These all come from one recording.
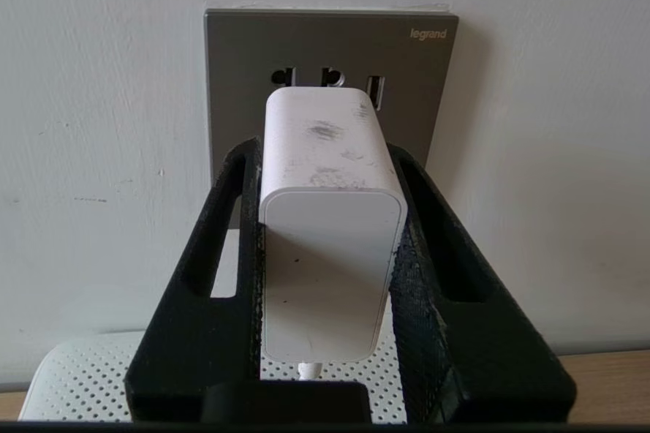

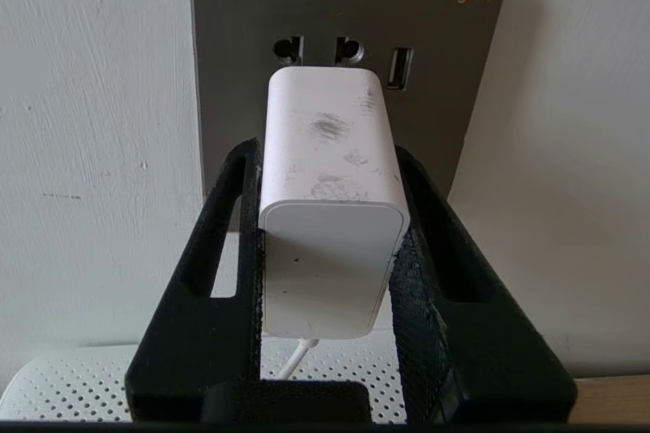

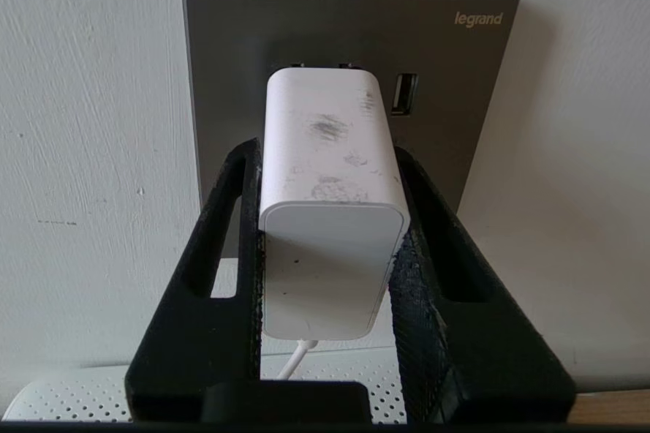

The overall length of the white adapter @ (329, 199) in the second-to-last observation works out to 0.07 m.
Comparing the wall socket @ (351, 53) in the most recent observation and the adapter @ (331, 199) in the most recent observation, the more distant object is the wall socket.
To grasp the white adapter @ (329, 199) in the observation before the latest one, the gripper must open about 0.03 m.
